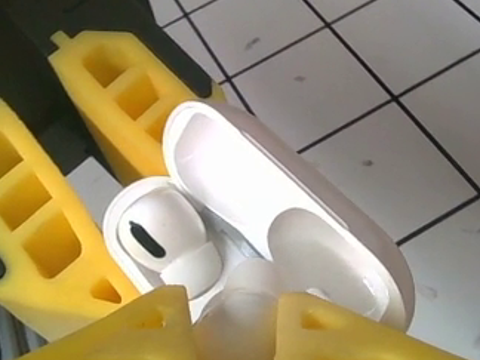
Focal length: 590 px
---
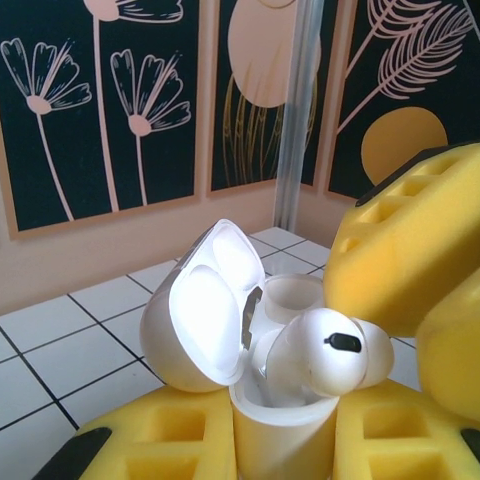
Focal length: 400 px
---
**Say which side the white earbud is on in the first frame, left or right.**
left

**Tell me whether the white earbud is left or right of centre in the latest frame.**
right

